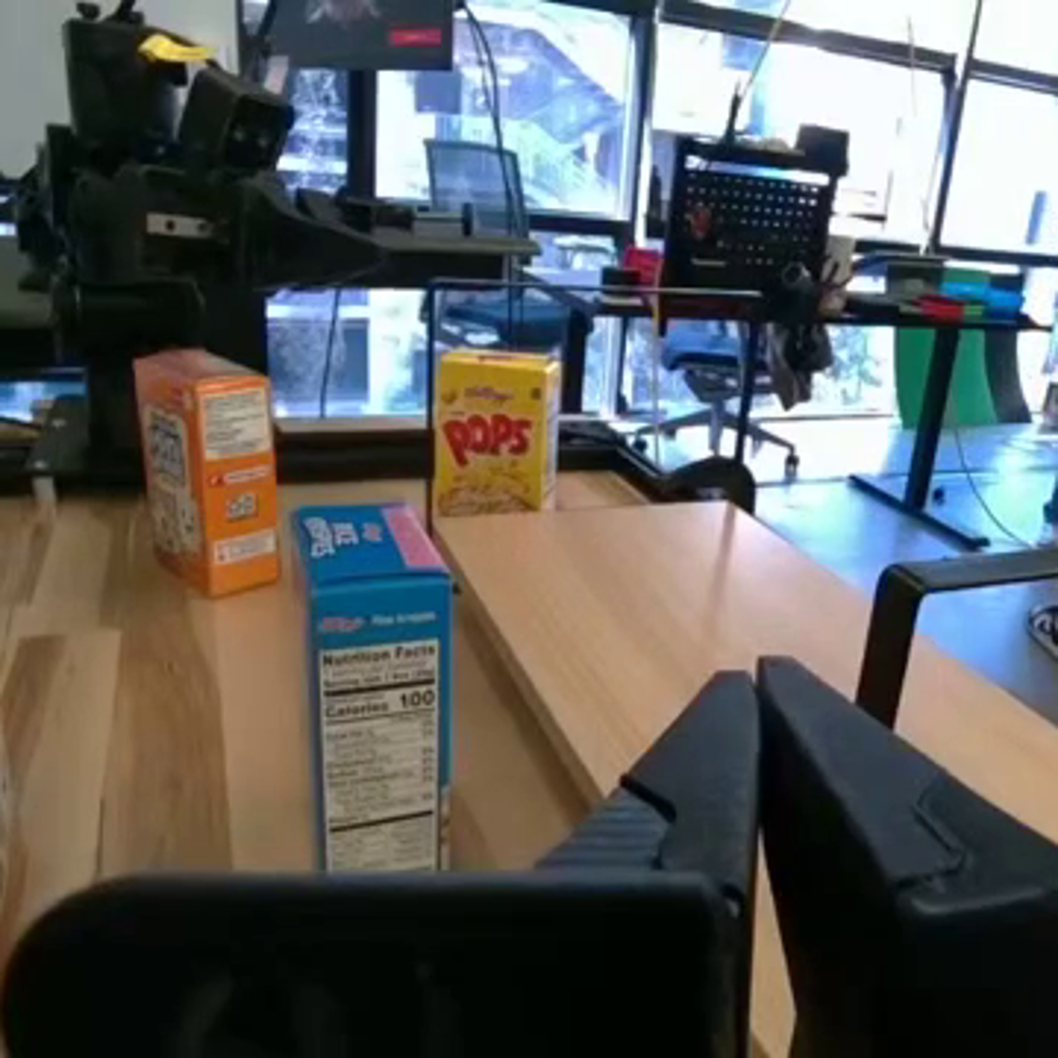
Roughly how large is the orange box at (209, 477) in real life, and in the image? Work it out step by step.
Physical size ≈ 13.4 cm
Edges: (199, 351), (219, 594)
Size in the image = √((219 − 199)² + (594 − 351)²) = 244 px
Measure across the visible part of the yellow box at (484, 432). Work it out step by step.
Physical size ≈ 7.2 cm
Edges: (437, 431), (558, 434)
Size in the image = √((558 − 437)² + (434 − 431)²) = 121 px
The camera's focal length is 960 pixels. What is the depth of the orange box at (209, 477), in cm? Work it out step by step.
Depth = focal length × physical size ÷ size in the image = 960 × 13.4 ÷ 244 = 52.7 cm
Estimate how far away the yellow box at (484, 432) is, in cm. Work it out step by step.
Depth = focal length × physical size ÷ size in the image = 960 × 7.2 ÷ 121 = 57.1 cm
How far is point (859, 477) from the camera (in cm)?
372.3
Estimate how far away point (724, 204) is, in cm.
245.7
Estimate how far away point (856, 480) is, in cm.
368.8
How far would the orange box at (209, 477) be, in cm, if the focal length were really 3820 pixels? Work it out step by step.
Depth = focal length × physical size ÷ size in the image = 3820 × 13.4 ÷ 244 = 209.8 cm
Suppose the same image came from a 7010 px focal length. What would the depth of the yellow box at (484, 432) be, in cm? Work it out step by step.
Depth = focal length × physical size ÷ size in the image = 7010 × 7.2 ÷ 121 = 417.1 cm
